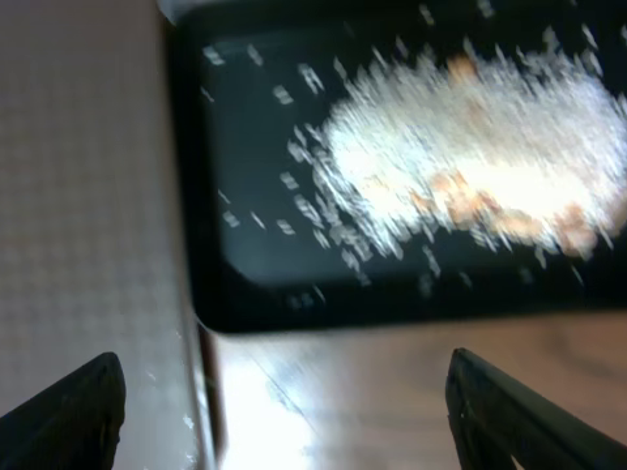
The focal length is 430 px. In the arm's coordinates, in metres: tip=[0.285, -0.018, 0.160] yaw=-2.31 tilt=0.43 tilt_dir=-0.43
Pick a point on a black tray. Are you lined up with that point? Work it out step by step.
Black tray: at (273, 282)
Going straight down, the gripper lands at: (315, 284)
Error right in the image ≈ -0.026 m
Error up in the image ≈ 0.001 m
Image right, in the arm's axes = (cos(yaw), sin(yaw)) = (cos(-2.31), sin(-2.31)) = (-0.674, -0.739)
Image up, in the arm's axes = (-sin(yaw), cos(yaw)) = (0.739, -0.674)
Move = error right · image right + error up · image up = -0.026 · (-0.674, -0.739) + 0.001 · (0.739, -0.674) = (0.018, 0.019) m
Goal = tip + move = (0.285, -0.018) + (0.018, 0.019) = (0.303, 0.001) m
Distance to move = √(0.018² + 0.019²) = 0.026 m
Lined up (within 0.02 m)? 0.026 ≥ 0.02, so no
